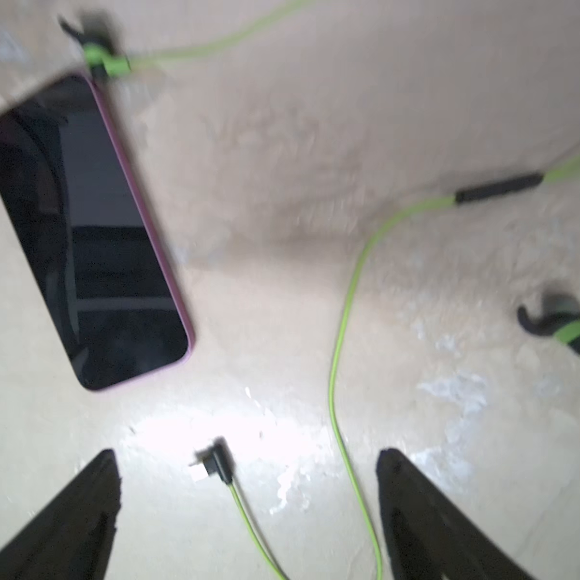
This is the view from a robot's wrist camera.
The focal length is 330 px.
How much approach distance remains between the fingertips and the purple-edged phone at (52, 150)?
11.9 centimeters
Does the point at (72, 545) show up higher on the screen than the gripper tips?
No
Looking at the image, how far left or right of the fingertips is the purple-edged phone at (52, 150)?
Left: 10.4 centimeters
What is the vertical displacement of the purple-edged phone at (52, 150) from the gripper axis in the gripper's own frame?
Up: 7.2 centimeters
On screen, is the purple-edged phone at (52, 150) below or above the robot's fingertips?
Above
